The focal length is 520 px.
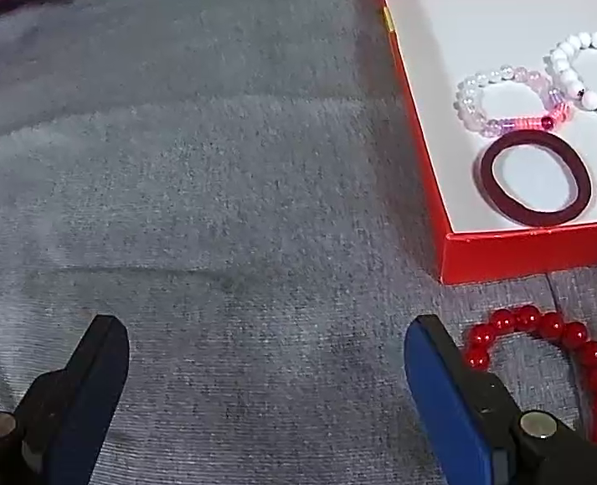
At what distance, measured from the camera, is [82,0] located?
43.3 cm

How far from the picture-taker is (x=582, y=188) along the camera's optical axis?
19.1cm

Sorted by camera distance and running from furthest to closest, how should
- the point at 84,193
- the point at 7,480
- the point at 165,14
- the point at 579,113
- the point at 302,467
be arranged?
1. the point at 165,14
2. the point at 84,193
3. the point at 579,113
4. the point at 302,467
5. the point at 7,480

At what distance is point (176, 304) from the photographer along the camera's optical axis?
0.643 ft

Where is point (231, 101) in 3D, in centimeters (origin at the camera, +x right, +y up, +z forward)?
(-3.6, 7.6, 27.0)

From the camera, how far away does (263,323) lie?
0.187 meters

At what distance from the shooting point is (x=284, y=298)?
7.54 inches

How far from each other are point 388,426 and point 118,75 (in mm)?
269

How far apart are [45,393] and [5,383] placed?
13.1 cm

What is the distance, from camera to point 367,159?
232mm

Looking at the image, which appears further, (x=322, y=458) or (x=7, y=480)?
(x=322, y=458)

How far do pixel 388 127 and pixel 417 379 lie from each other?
6.24 inches

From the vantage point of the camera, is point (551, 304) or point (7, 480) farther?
point (551, 304)

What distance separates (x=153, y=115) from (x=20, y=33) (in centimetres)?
26.2

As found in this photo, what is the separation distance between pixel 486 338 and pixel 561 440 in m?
0.093

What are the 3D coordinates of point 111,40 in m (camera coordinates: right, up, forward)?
(-0.141, 0.152, 0.350)

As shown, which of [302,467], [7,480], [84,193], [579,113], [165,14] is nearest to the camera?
[7,480]

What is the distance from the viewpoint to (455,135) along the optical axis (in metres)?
0.224

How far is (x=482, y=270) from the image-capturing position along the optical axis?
17.7cm

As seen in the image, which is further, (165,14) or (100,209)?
(165,14)

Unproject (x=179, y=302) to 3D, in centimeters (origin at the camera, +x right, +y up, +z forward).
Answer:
(-4.6, -2.4, 19.6)

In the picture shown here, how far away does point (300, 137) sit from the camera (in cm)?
24.6

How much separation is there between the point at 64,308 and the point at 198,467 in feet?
0.302
